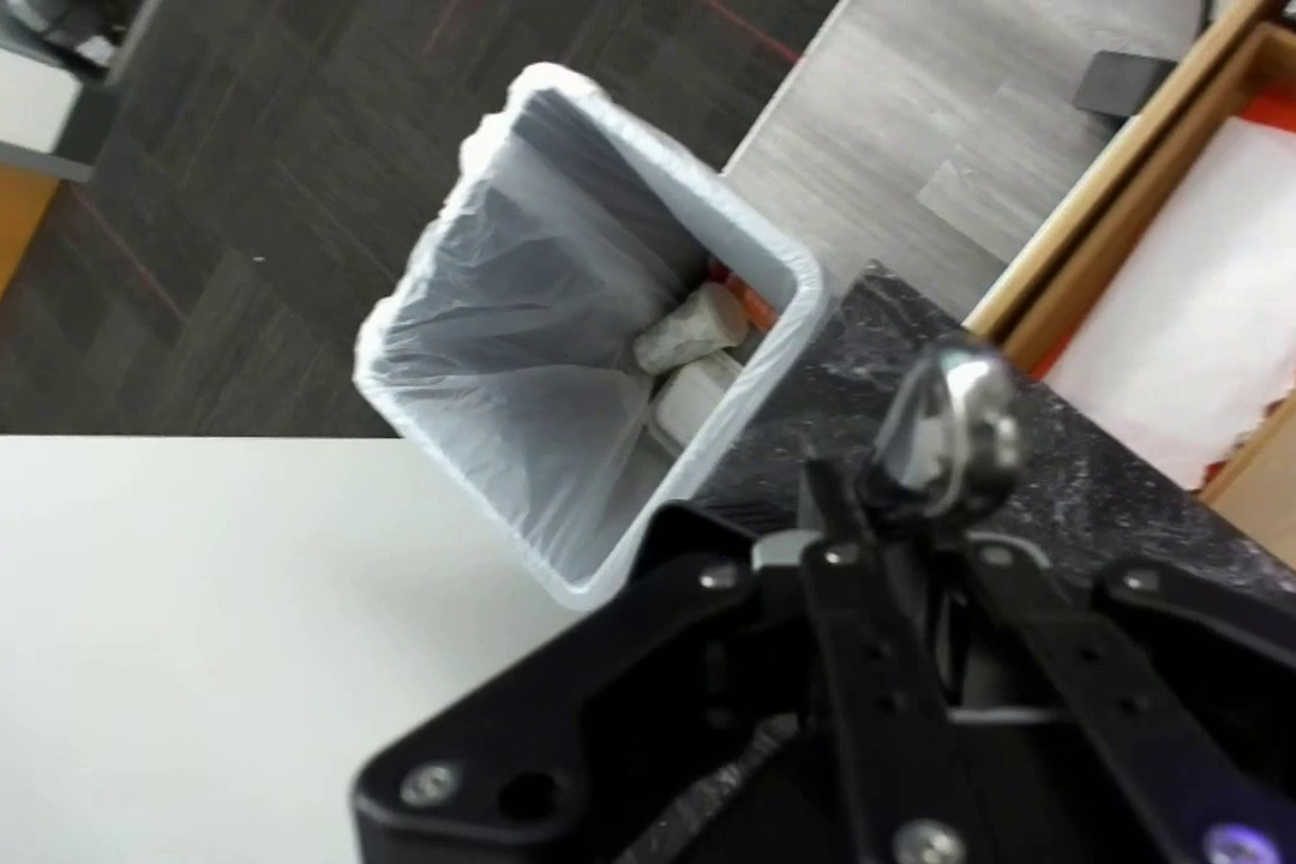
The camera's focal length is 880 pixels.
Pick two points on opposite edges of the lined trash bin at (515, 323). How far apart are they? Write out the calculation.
Actual span ≈ 37.2 cm
Edges: (451, 478), (704, 162)
Span in pixels = √((704 − 451)² + (478 − 162)²) = 405 px
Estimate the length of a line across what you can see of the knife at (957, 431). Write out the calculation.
Actual span ≈ 3.3 cm
Edges: (911, 535), (995, 350)
Span in pixels = √((995 − 911)² + (535 − 350)²) = 203 px
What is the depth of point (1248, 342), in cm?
55.2
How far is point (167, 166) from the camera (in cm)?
212.6
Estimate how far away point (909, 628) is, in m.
0.104
